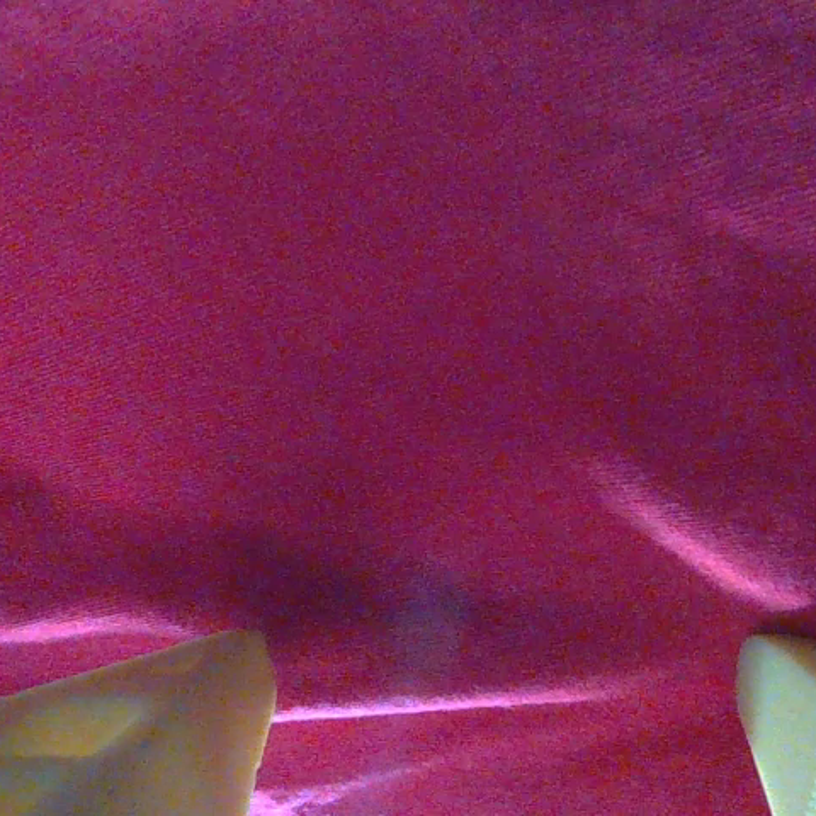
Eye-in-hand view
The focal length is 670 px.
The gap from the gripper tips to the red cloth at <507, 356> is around 46 mm.
